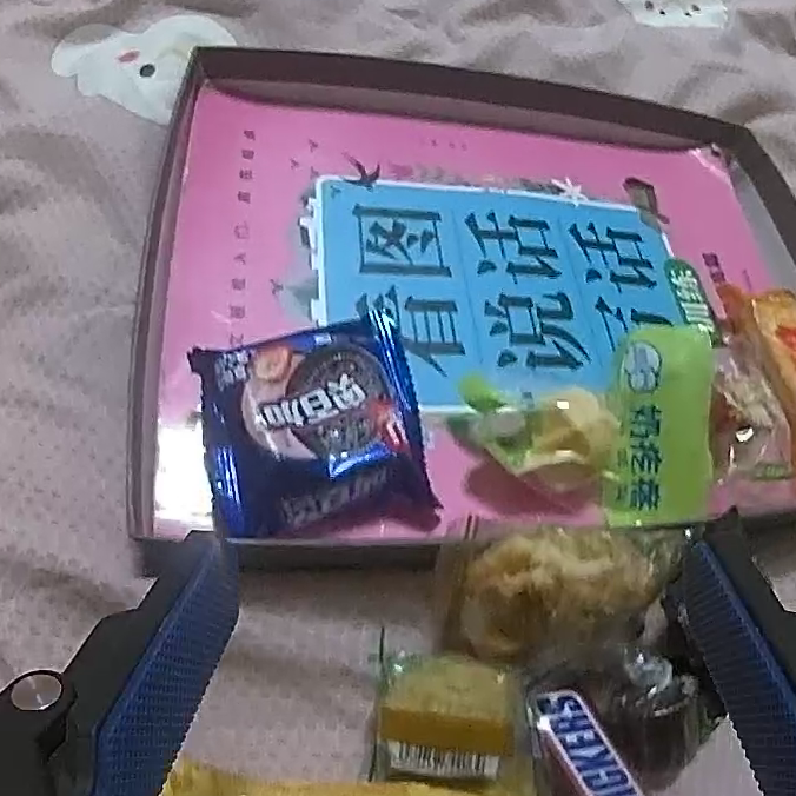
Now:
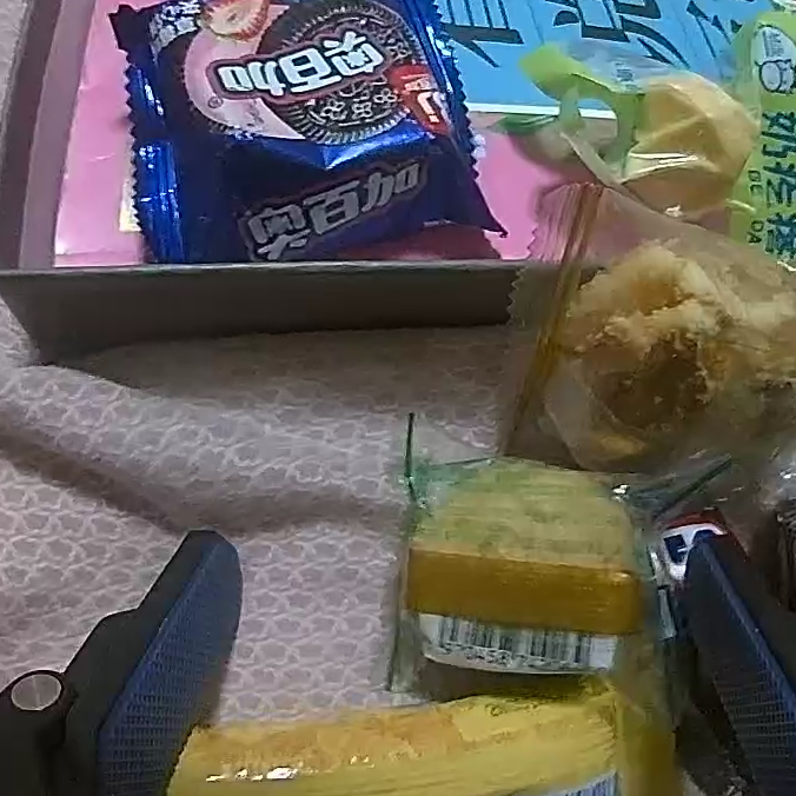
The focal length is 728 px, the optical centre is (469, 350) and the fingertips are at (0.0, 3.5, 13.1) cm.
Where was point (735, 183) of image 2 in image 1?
[605, 462]
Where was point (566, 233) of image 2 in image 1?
[471, 525]
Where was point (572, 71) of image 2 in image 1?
[491, 395]
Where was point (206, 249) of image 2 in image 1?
[257, 520]
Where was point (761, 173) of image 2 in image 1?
[628, 451]
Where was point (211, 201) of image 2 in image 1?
[259, 492]
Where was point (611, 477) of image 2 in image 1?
[497, 666]
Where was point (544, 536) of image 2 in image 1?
[458, 701]
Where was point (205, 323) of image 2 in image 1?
[255, 564]
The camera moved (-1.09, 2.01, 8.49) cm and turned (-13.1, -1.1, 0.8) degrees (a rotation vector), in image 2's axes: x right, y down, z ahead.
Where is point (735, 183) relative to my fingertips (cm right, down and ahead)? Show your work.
In image 1: (605, 462)
Lens distortion: too large to triangulate
Depth by eye ≈ 15.0 cm
Right of the camera ≈ 5.9 cm
Down from the camera ≈ -3.7 cm
Offset = (right, down, depth) − fingertips = (5.9, -3.7, 15.0) − (0.0, 3.5, 13.1) = (5.9, -7.2, 1.9) cm
Would closing now pinch that exact spot? no
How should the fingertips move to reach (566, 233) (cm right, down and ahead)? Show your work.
In image 1: (471, 525)
Lens distortion: small
With the camera's turn undone = (471, 525) rotated by (13.1, 1.1, -0.8) degrees = (486, 355)
Shift in y = 355 − 233 = 122 px
Pixels from centre = 355 − 350 = 5 px
Depth = (focal length × move down − pixels from centre × move ahead) ÷ shift = (728 × 2.01 − 5 × 8.49) ÷ 122 = (1463.28 − 42.45) ÷ 122 = 1420.83 ÷ 122 = 11.6 cm
Right of the camera = (x − centre x) × depth ÷ focal length = (566 − 469) × 11.6 ÷ 728 = 1.5 cm
Down from the camera = (y − centre y) × depth ÷ focal length = (233 − 350) × 11.6 ÷ 728 = -1.9 cm
Offset = (right, down, depth) − fingertips = (1.5, -1.9, 11.6) − (0.0, 3.5, 13.1) = (1.5, -5.4, -1.5) cm
Would closing now pinch that exact spot? no
